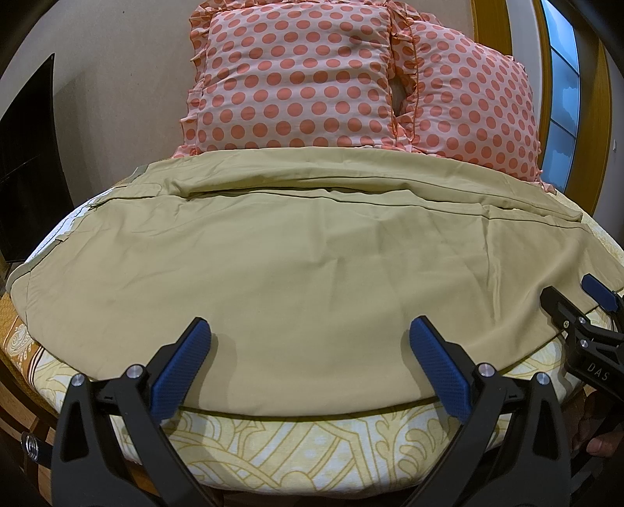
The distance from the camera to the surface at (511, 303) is 12.4 cm.
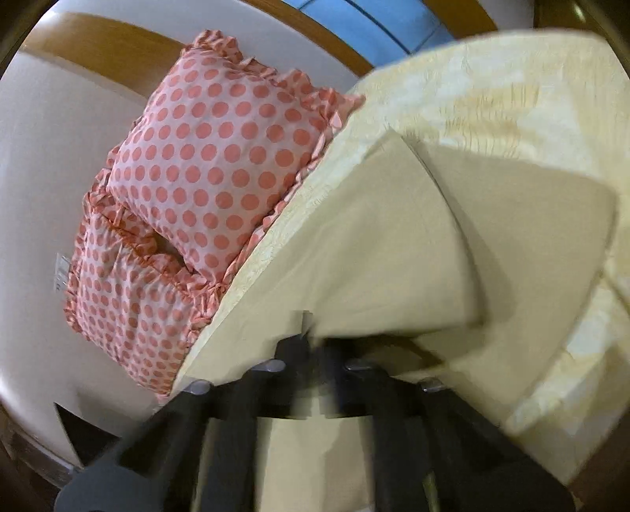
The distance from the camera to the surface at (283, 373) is 7.9 cm.
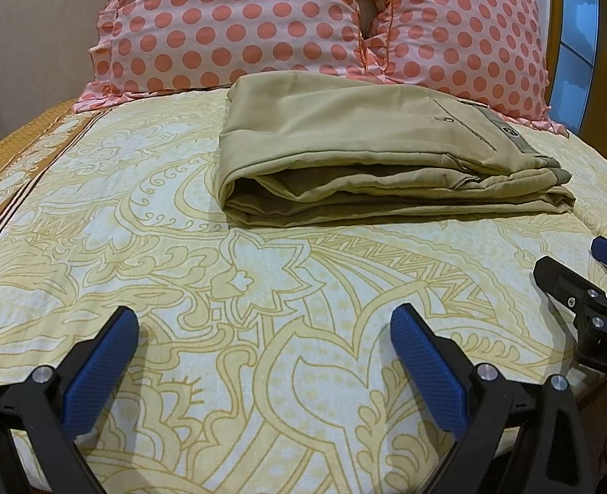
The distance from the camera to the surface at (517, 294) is 13.7 cm.
